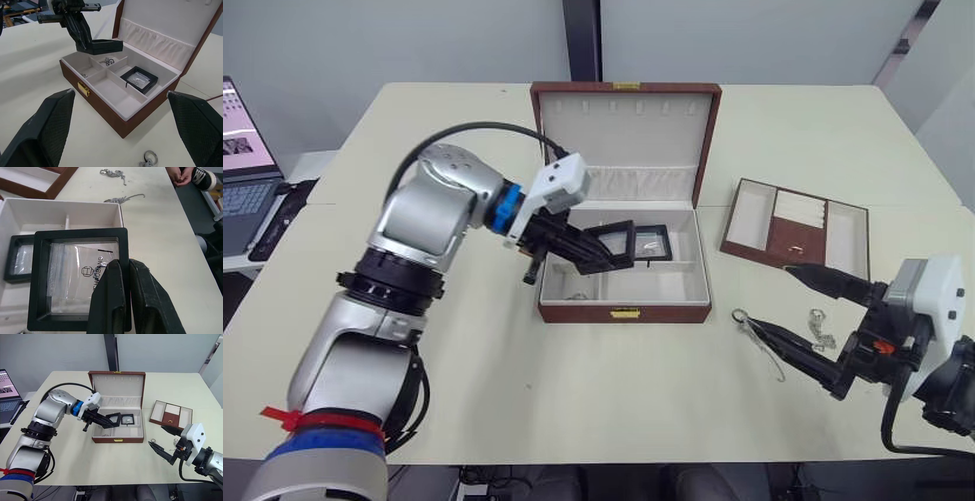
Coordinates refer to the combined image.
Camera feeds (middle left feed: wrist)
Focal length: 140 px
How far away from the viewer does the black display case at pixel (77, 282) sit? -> 104 millimetres
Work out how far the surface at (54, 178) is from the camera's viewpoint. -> 282 millimetres
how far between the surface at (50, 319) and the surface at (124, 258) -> 66 millimetres
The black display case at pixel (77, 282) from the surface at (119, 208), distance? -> 142 millimetres
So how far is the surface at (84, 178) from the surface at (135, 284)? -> 325 millimetres
